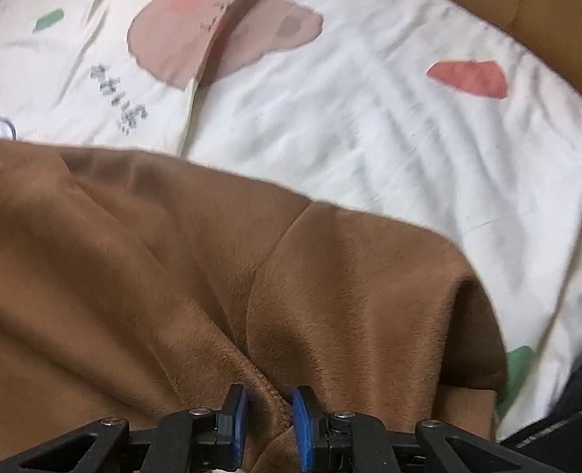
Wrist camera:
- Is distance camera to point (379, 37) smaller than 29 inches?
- yes
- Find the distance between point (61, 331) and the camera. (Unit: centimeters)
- 18.1 centimeters
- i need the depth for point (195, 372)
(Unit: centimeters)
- 14.8 centimeters
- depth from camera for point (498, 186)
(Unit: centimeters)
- 25.2 centimeters
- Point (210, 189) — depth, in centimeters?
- 19.3 centimeters
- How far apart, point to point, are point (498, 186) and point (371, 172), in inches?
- 3.6 inches
